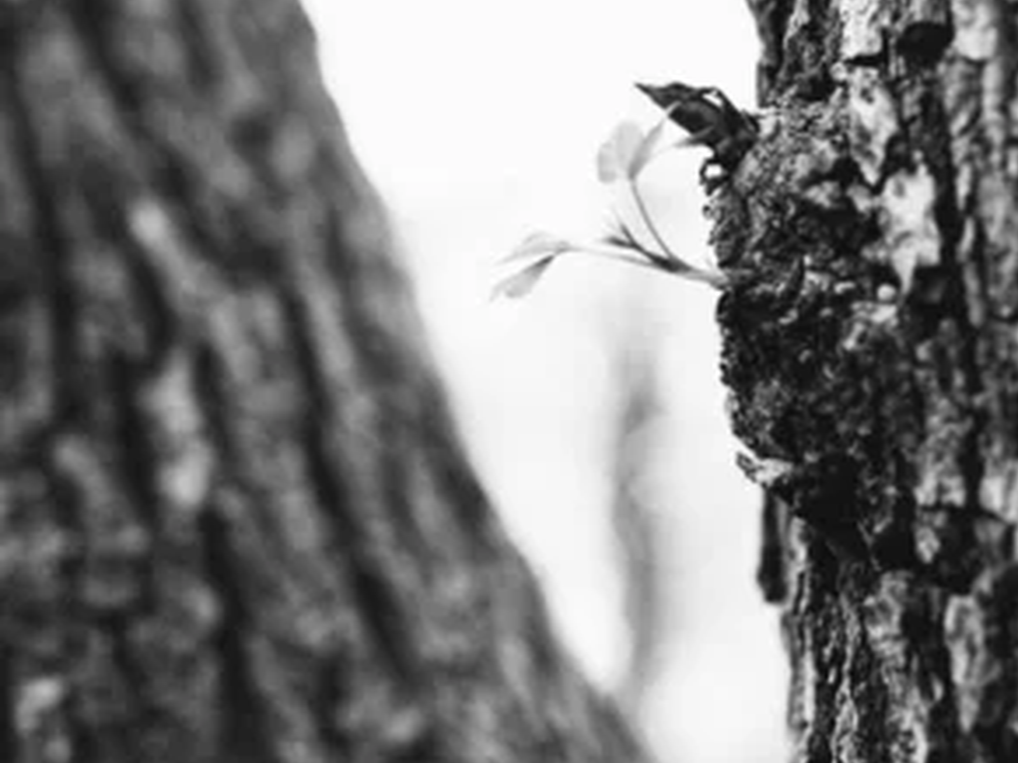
What's the real length of the knot on tree bark, longest dimension?

9.5 centimetres.

In this picture, how far from the camera is the knot on tree bark?

48.4 centimetres.

